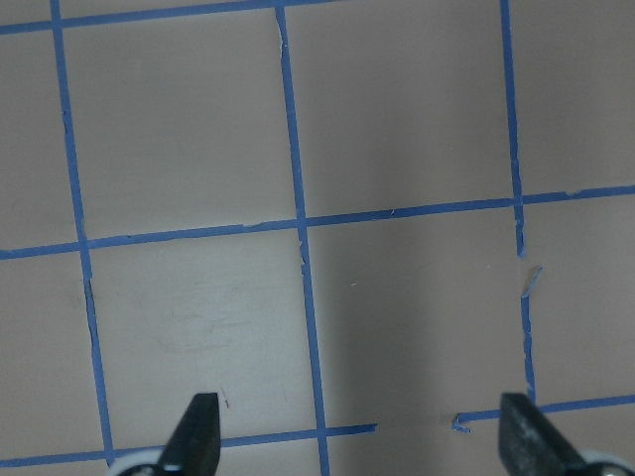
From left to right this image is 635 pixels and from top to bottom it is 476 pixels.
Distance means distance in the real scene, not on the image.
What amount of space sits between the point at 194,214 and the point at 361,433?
12.29 inches

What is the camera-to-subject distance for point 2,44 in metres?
0.493

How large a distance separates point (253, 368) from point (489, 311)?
0.275 meters

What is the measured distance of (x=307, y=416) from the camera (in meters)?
0.523

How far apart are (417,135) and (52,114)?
39.9cm

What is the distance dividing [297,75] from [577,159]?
0.325 meters

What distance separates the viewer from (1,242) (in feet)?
1.655

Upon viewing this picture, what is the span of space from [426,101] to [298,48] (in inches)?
5.96

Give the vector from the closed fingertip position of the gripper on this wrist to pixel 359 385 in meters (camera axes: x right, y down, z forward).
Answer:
(0.031, 0.110, 0.361)

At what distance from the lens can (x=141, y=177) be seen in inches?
19.80

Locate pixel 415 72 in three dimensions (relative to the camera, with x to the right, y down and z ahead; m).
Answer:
(0.102, -0.180, 0.503)

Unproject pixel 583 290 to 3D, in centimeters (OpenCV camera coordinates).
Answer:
(29.8, 6.0, 52.1)

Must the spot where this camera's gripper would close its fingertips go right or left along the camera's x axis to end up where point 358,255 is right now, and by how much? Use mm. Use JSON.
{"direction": "right", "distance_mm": 29}

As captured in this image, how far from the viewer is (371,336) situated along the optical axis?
0.519 metres

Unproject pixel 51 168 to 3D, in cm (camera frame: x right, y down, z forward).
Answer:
(-29.6, -7.6, 50.1)

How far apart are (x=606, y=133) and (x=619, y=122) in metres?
0.019

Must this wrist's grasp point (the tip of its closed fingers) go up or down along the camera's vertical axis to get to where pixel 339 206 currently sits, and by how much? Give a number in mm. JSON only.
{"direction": "up", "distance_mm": 92}

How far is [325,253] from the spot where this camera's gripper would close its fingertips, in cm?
35.4

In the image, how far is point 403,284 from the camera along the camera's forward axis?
0.516m

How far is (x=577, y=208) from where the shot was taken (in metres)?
0.515

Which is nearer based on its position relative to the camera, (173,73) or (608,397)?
(173,73)

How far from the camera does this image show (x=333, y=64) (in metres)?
0.500

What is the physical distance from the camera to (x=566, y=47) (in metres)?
0.503
